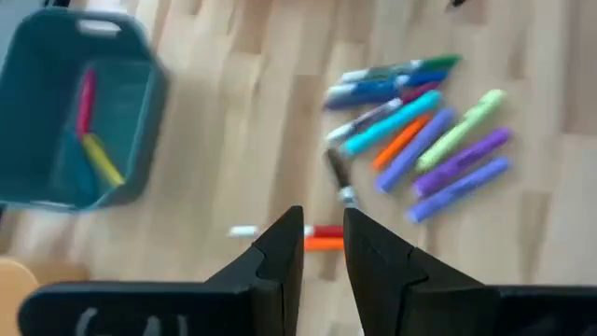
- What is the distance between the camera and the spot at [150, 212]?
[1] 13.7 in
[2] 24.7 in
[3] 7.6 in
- 1
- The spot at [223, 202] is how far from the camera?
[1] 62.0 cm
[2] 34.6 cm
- 2
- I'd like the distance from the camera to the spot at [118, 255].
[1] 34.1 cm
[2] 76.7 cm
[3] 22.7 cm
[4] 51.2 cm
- 1
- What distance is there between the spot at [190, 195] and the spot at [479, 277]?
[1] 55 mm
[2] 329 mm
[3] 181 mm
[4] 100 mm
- 2
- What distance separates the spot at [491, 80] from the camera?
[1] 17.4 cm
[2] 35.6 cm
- 2
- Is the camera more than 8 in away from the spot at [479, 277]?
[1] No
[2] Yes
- 2
